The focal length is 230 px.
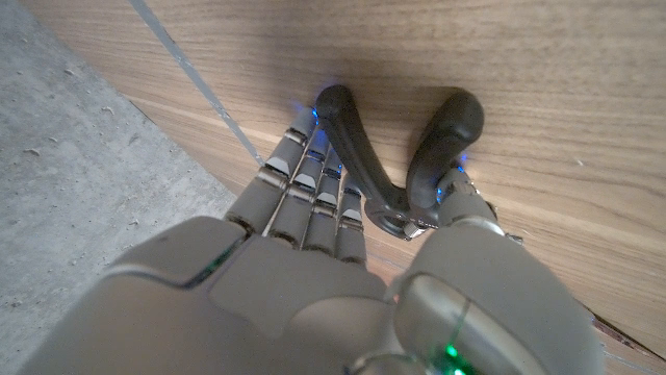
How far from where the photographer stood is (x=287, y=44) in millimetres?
123

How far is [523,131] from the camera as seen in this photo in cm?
10.4

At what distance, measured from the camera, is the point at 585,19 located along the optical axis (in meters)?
0.07

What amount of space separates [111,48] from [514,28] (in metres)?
0.32

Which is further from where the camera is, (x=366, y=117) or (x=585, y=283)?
(x=585, y=283)

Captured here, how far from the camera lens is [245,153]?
286 millimetres

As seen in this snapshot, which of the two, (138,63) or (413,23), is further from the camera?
(138,63)

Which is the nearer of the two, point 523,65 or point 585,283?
point 523,65

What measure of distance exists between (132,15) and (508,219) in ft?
0.96

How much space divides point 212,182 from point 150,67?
0.978ft

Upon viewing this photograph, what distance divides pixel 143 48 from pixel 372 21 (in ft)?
0.68

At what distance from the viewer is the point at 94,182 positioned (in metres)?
0.32

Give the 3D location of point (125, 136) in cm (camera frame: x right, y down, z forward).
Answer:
(-30.9, -7.9, 33.7)

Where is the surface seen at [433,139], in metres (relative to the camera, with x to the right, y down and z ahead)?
(0.043, -0.023, 0.103)

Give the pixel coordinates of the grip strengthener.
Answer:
[427, 159]

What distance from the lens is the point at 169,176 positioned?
0.41 m

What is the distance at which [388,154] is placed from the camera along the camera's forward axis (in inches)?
6.30

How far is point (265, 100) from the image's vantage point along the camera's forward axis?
0.17 meters
